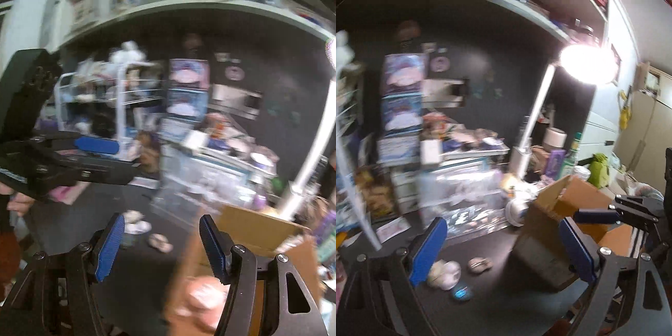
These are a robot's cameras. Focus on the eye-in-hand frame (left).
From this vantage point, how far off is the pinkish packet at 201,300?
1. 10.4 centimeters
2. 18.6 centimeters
2
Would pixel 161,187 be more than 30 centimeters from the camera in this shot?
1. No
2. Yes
2
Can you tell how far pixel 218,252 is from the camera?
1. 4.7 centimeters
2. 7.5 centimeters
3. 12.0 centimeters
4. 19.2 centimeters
2
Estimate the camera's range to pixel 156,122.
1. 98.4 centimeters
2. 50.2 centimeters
2
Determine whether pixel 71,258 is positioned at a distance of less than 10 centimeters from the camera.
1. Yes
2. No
1
